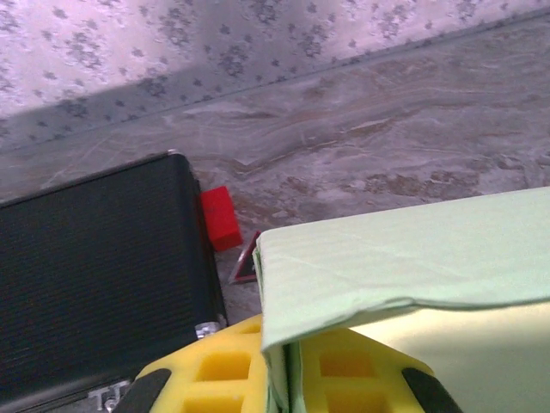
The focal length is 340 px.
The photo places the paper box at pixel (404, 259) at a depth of 7cm.
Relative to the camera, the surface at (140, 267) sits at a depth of 28cm.
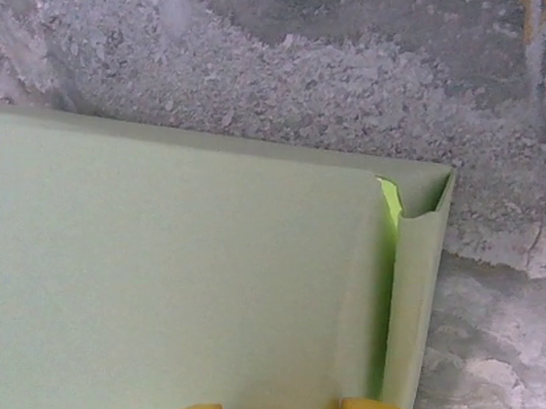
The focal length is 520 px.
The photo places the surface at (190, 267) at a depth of 11cm.
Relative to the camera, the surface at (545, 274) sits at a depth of 12cm.
